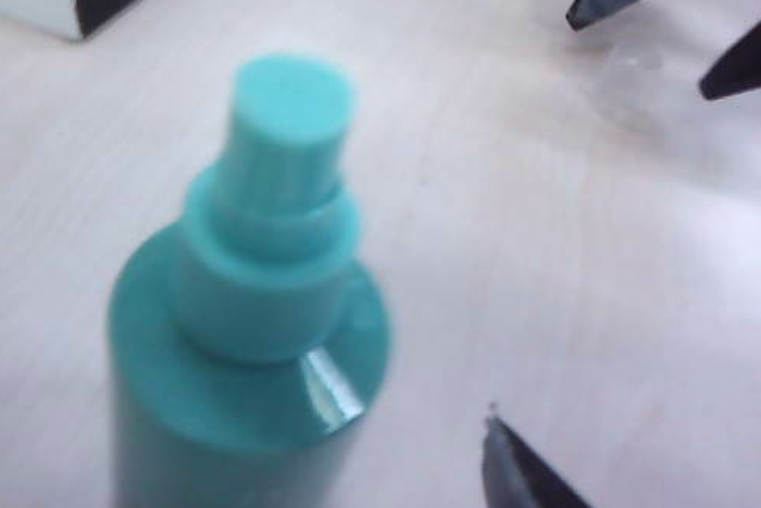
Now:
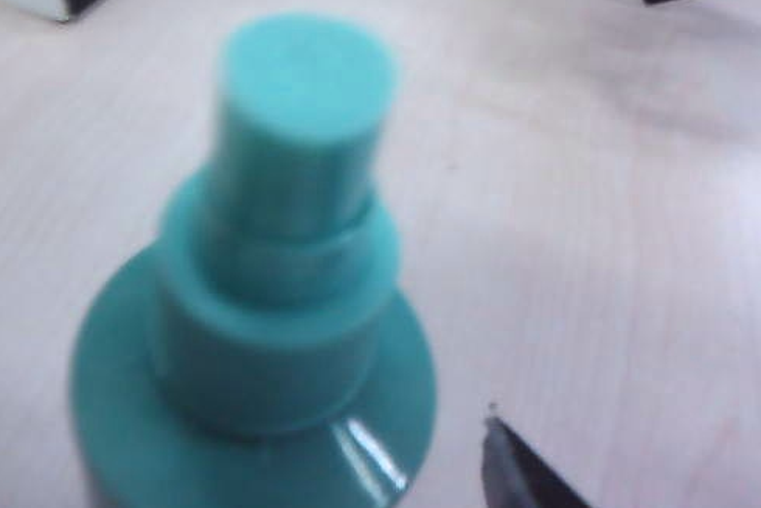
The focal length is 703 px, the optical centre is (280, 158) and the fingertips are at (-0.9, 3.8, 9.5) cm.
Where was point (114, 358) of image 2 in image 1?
[142, 306]
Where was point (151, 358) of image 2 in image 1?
[172, 305]
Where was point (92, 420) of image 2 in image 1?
[127, 353]
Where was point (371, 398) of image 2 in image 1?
[339, 343]
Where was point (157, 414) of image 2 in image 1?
[178, 347]
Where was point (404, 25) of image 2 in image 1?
[384, 54]
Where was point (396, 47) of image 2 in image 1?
[376, 73]
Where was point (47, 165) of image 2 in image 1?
[62, 167]
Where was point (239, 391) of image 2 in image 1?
[241, 325]
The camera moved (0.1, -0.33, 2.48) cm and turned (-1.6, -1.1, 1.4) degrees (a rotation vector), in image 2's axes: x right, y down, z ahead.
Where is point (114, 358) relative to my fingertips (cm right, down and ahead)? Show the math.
Same point in image 1: (142, 306)
Lens distortion: small
Without the rotation = (142, 306) rotated by (1.6, 1.1, -1.4) degrees = (160, 288)
Shift in y = 288 - 358 = -70 px
Pixels from centre = 288 - 158 = 130 px
Depth = (focal length * move down - pixels from centre * move ahead) / shift = (703 * (-0.33) - 130 * 2.48) / (-70) = (-231.99 - 322.4) / (-70) = -554.39 / (-70) = 7.9 cm
Right of the camera = (x - centre x) * depth / focal length = (114 - 280) * 7.9 / 703 = -1.9 cm
Down from the camera = (y - centre y) * depth / focal length = (358 - 158) * 7.9 / 703 = 2.2 cm
Offset = (right, down, depth) - fingertips = (-1.9, 2.2, 7.9) - (-0.9, 3.8, 9.5) = (-1.0, -1.6, -1.6) cm
Is that point where the fingertips would close? no
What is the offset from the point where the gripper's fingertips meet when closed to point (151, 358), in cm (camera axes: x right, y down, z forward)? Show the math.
Same point in image 1: (172, 305)
Lens distortion: small
Without the rotation = (172, 305) rotated by (1.6, 1.1, -1.4) degrees = (190, 287)
Shift in y = 287 - 358 = -71 px
Pixels from centre = 287 - 158 = 129 px
Depth = (focal length * move down - pixels from centre * move ahead) / shift = (703 * (-0.33) - 129 * 2.48) / (-71) = (-231.99 - 319.92) / (-71) = -551.91 / (-71) = 7.8 cm
Right of the camera = (x - centre x) * depth / focal length = (151 - 280) * 7.8 / 703 = -1.4 cm
Down from the camera = (y - centre y) * depth / focal length = (358 - 158) * 7.8 / 703 = 2.2 cm
Offset = (right, down, depth) - fingertips = (-1.4, 2.2, 7.8) - (-0.9, 3.8, 9.5) = (-0.5, -1.6, -1.7) cm
Is that point where the fingertips would close? no
